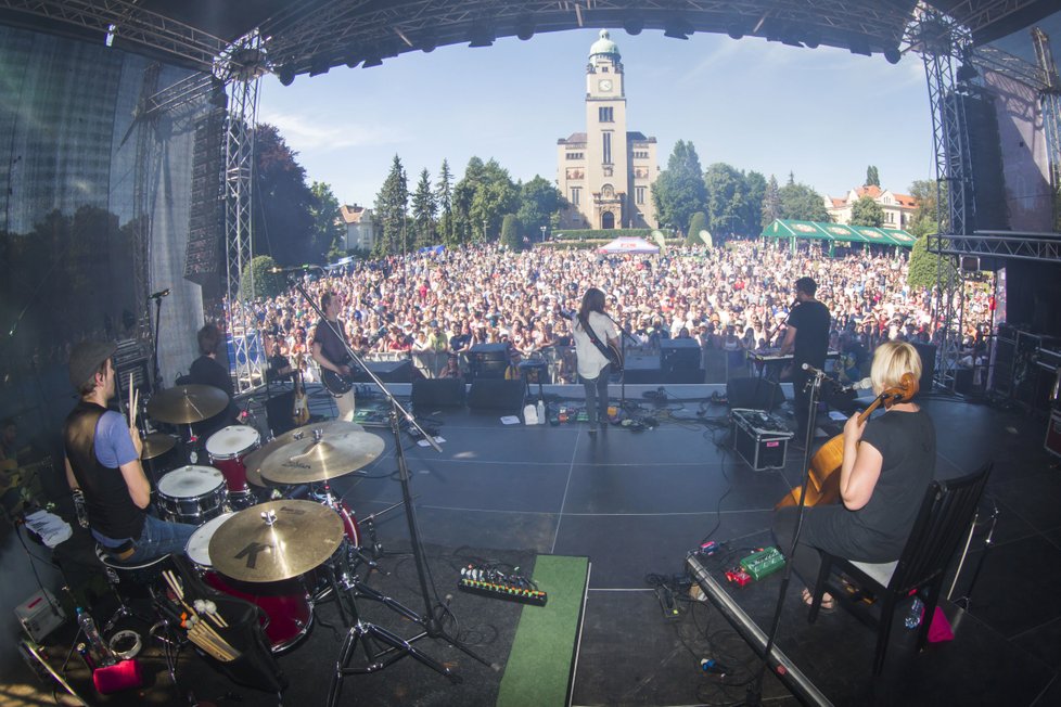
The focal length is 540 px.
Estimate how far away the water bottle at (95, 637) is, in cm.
268.6
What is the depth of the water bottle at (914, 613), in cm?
272.4
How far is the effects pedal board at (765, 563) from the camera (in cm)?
318.9
